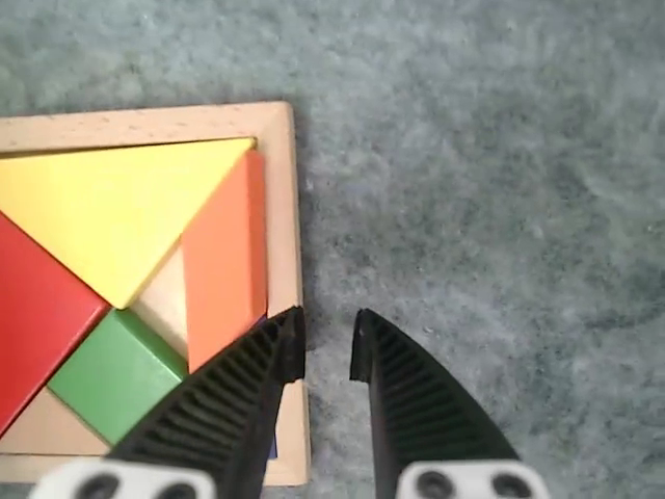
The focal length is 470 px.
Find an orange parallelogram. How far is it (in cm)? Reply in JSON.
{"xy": [223, 261], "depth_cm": 14.3}
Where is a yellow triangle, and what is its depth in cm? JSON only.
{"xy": [115, 203], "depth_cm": 14.8}
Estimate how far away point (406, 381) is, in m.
0.10
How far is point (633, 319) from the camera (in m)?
0.15
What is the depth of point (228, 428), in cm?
8.6
